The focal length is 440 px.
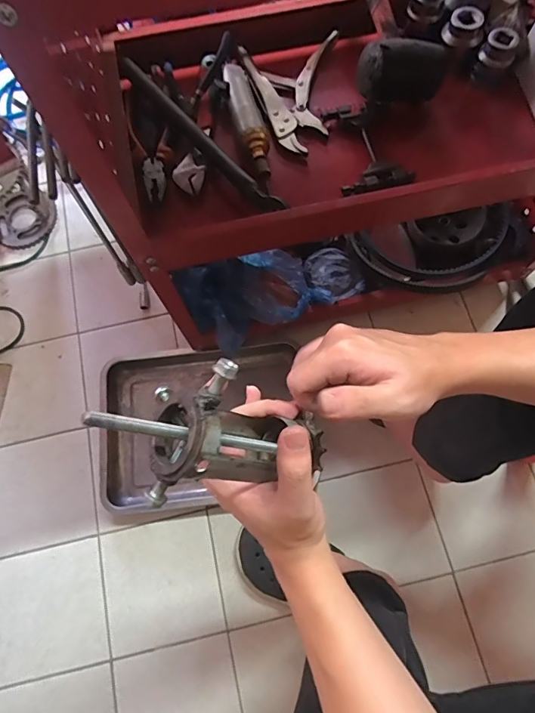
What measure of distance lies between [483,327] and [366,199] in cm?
51.9

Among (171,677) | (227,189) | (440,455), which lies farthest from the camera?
(171,677)

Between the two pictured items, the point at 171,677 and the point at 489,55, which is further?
the point at 171,677

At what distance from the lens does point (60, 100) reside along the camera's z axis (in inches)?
11.83

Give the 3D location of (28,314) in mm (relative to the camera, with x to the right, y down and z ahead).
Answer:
(-491, -86, 893)

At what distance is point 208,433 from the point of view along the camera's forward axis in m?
0.236

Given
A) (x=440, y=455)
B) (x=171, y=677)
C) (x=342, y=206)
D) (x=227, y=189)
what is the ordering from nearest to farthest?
(x=342, y=206)
(x=227, y=189)
(x=440, y=455)
(x=171, y=677)

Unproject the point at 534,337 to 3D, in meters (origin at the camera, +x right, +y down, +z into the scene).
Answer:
(0.189, -0.014, 0.308)

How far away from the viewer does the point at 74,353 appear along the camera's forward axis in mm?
871

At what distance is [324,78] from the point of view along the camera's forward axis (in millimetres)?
634

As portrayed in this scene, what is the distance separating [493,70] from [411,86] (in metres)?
0.123

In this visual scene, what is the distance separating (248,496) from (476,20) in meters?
0.659

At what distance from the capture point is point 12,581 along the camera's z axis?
75.1 cm

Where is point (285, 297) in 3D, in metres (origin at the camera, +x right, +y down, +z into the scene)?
(0.031, -0.103, 0.764)

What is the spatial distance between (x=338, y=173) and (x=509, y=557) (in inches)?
26.99

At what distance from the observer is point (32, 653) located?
2.367ft

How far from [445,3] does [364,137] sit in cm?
21.3

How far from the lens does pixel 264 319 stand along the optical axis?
745 millimetres

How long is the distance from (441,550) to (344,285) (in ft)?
1.630

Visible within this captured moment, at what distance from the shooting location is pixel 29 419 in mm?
835

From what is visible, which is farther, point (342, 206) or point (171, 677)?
point (171, 677)

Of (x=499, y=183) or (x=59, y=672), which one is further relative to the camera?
(x=59, y=672)

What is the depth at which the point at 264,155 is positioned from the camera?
556mm
